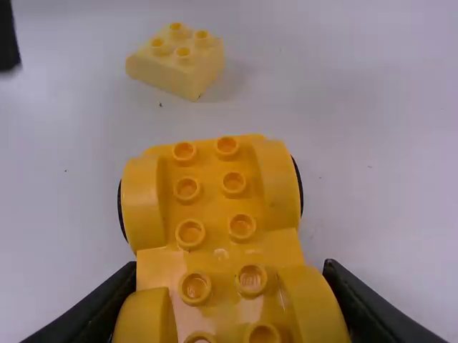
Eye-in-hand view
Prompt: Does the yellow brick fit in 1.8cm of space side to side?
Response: No.

